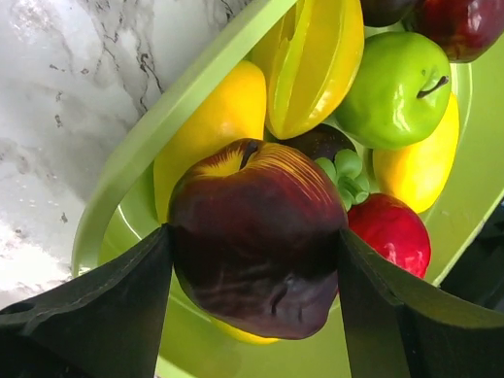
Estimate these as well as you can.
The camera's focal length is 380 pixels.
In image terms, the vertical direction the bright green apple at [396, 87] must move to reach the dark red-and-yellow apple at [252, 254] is down.
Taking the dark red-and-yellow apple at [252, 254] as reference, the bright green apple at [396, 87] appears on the right side in the photo.
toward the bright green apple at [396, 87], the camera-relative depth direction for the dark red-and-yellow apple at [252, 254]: farther
